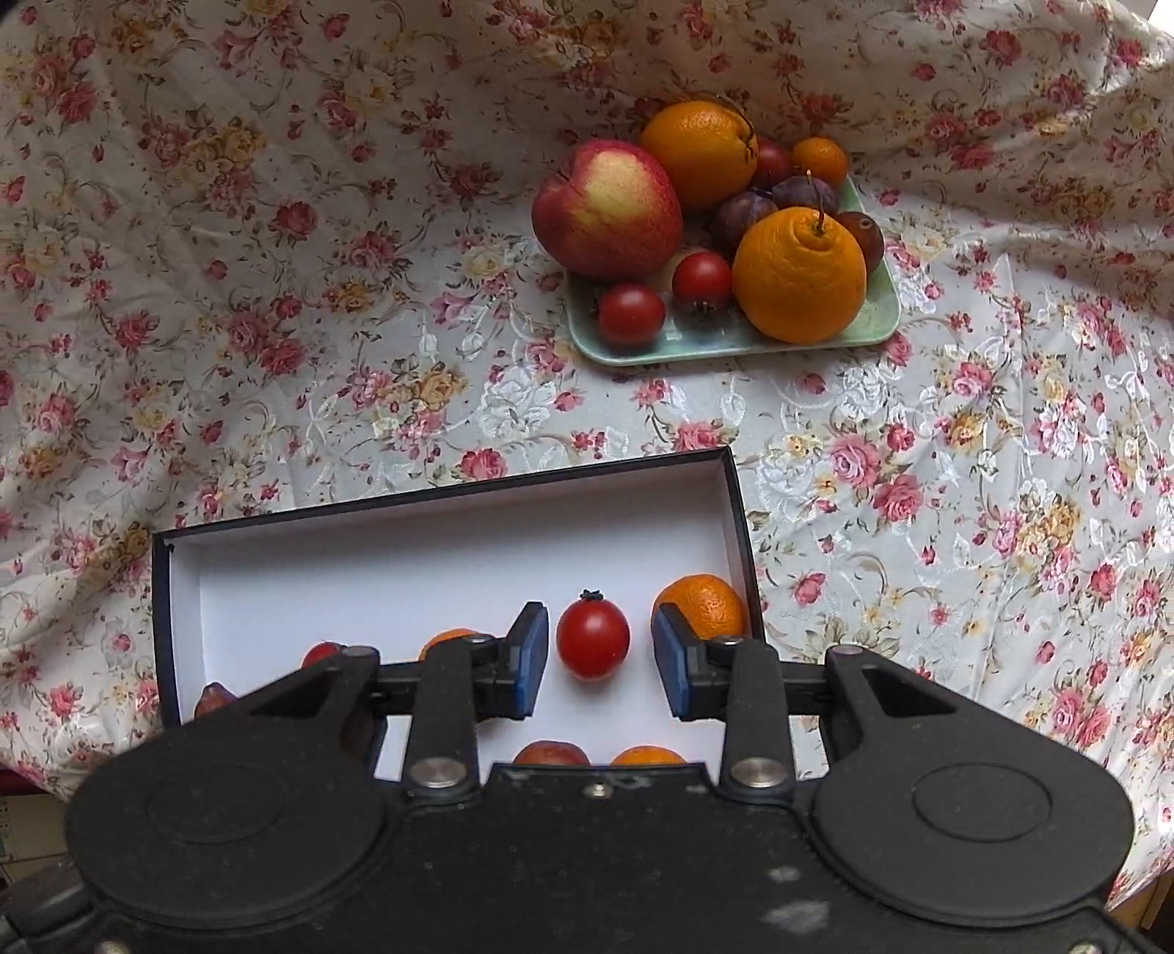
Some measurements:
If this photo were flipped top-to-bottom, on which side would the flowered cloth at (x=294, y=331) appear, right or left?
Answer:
left
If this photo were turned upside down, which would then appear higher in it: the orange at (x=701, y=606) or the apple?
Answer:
the orange
